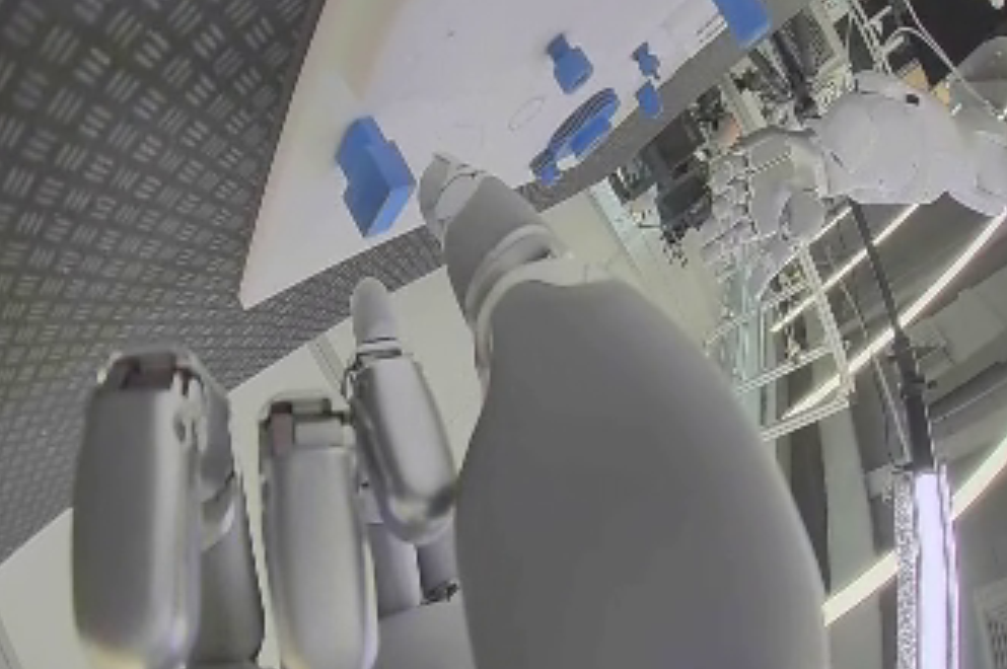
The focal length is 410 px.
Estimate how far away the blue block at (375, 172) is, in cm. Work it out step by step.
True size ≈ 2.0 cm
Opposite edges: (345, 188), (402, 159)
Size in pixels = √((402 - 345)² + (188 - 159)²) = 64 px
Depth = focal length × true size / size in pixels = 410 × 2.0 / 64 = 12.8 cm
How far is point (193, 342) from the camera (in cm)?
16.5
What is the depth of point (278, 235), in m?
0.14
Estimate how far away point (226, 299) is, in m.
0.16
